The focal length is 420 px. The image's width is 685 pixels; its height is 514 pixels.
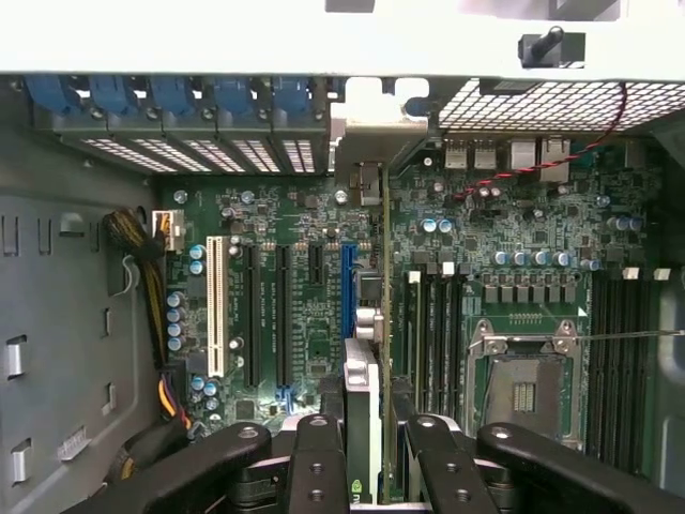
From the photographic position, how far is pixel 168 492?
0.078 m

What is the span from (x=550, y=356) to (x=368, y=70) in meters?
0.234

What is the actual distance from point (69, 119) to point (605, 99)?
0.701ft

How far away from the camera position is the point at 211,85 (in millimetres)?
150

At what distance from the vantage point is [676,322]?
0.270 meters

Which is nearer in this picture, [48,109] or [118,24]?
[118,24]

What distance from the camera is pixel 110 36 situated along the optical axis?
113mm

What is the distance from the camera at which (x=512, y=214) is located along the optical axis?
0.271 metres

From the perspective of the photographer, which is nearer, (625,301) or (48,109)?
(48,109)

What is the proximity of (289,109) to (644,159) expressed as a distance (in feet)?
0.723

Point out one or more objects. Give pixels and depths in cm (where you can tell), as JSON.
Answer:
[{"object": "gpu", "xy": [384, 269]}, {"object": "motherboard", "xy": [279, 225], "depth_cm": 26.6}]

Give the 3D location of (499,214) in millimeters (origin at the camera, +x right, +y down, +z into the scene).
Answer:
(97, -29, 258)

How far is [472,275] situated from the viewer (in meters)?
0.271

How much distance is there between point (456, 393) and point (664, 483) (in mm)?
154

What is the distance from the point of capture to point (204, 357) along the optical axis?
264 millimetres

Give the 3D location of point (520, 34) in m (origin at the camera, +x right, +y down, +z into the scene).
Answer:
(0.051, -0.064, 0.118)

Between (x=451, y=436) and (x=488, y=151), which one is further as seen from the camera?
(x=488, y=151)

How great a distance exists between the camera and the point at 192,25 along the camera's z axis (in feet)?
0.372
